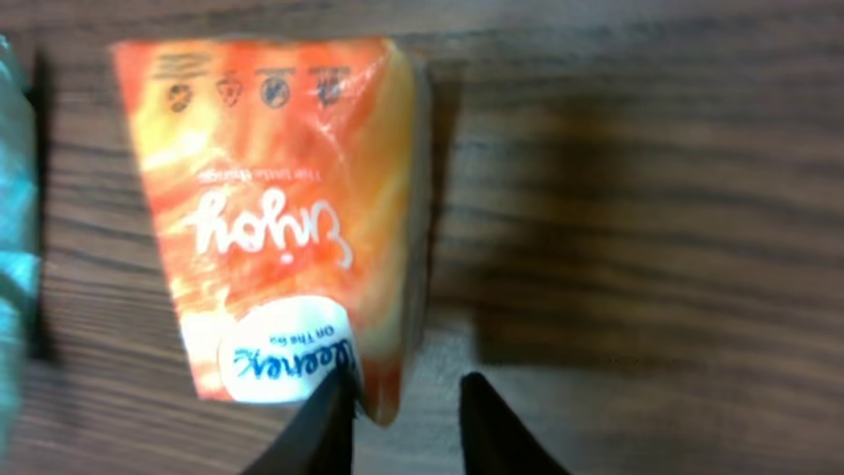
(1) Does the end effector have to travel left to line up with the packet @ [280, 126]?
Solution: Yes.
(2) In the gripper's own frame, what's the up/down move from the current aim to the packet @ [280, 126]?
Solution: In the gripper's frame, the packet @ [280, 126] sits relative to its pointing line, up or down, at 0.058 meters up.
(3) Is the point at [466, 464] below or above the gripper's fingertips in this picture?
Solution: In the picture, the point at [466, 464] is below the gripper's fingertips.
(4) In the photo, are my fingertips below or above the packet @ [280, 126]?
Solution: In the photo, the fingertips are below the packet @ [280, 126].
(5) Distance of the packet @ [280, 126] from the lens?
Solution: The camera sees the packet @ [280, 126] at a depth of 0.073 meters.
